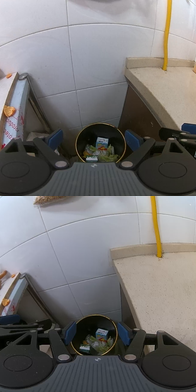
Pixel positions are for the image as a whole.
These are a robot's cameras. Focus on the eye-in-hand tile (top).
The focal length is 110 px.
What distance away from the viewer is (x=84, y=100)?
47.1 centimetres

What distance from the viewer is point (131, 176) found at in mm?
47

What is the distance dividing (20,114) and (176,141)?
251mm

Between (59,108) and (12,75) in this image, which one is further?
(59,108)

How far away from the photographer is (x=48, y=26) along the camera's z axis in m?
0.249

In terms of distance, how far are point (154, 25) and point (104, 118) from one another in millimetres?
510

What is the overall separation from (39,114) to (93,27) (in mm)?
370

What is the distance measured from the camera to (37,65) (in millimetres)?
314

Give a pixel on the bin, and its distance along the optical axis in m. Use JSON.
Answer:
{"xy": [121, 135], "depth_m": 0.495}

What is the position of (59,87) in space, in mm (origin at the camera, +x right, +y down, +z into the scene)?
(-142, -41, 394)

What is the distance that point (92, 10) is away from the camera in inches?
10.05

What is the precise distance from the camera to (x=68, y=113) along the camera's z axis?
1.613 feet

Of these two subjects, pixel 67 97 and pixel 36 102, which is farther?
pixel 67 97

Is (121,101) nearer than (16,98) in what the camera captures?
No

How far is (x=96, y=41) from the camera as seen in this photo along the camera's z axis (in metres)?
0.327

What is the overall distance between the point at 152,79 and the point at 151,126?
0.533 ft

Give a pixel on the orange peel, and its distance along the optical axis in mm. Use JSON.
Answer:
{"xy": [9, 111], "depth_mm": 173}

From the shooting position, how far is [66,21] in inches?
10.14

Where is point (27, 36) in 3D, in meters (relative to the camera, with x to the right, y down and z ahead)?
(-0.203, -0.186, 0.242)
